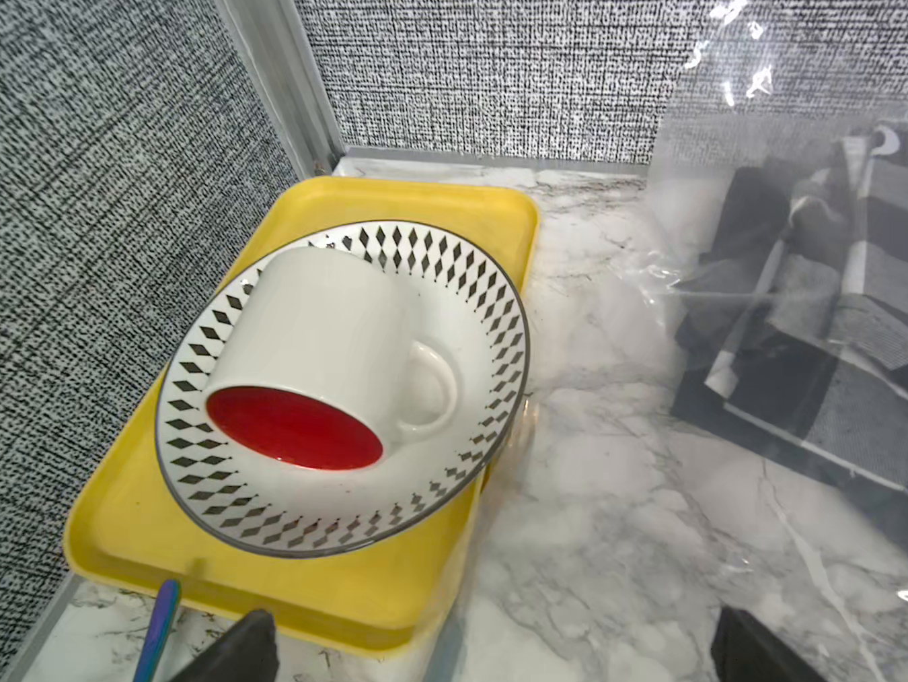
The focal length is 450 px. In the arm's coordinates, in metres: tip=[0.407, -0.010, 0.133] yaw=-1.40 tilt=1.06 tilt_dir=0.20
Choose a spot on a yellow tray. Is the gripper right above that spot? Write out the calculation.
Yellow tray: pixel (360, 601)
Spot straight below the gripper: (507, 664)
Error right in the image ≈ -0.070 m
Error up in the image ≈ 0.024 m
Image right, in the arm's axes = (cos(yaw), sin(yaw)) = (cos(-1.40), sin(-1.40)) = (0.170, -0.985)
Image up, in the arm's axes = (-sin(yaw), cos(yaw)) = (0.985, 0.170)
Move = error right × image right + error up × image up = -0.070 × (0.170, -0.985) + 0.024 × (0.985, 0.170) = (0.012, 0.073) m
New position = tip + move = (0.407, -0.010) + (0.012, 0.073) = (0.419, 0.063) m
Distance to move = √(0.012² + 0.073²) = 0.074 m
Lined up (within 0.02 m)? 0.074 ≥ 0.02, so no
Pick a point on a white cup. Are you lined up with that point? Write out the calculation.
White cup: pixel (323, 357)
Spot straight below the gripper: (507, 664)
Error right in the image ≈ -0.073 m
Error up in the image ≈ 0.101 m
Image right, in the arm's axes = (cos(yaw), sin(yaw)) = (cos(-1.40), sin(-1.40)) = (0.170, -0.985)
Image up, in the arm's axes = (-sin(yaw), cos(yaw)) = (0.985, 0.170)
Move = error right × image right + error up × image up = -0.073 × (0.170, -0.985) + 0.101 × (0.985, 0.170) = (0.087, 0.089) m
New position = tip + move = (0.407, -0.010) + (0.087, 0.089) = (0.494, 0.079) m
Distance to move = √(0.087² + 0.089²) = 0.124 m
Lined up (within 0.02 m)? 0.124 ≥ 0.02, so no
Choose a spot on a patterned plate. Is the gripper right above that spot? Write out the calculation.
Patterned plate: pixel (279, 509)
Spot straight below the gripper: (507, 664)
Error right in the image ≈ -0.111 m
Error up in the image ≈ 0.062 m
Image right, in the arm's axes = (cos(yaw), sin(yaw)) = (cos(-1.40), sin(-1.40)) = (0.170, -0.985)
Image up, in the arm's axes = (-sin(yaw), cos(yaw)) = (0.985, 0.170)
Move = error right × image right + error up × image up = -0.111 × (0.170, -0.985) + 0.062 × (0.985, 0.170) = (0.042, 0.120) m
New position = tip + move = (0.407, -0.010) + (0.042, 0.120) = (0.449, 0.110) m
Distance to move = √(0.042² + 0.120²) = 0.127 m
Lined up (within 0.02 m)? 0.127 ≥ 0.02, so no
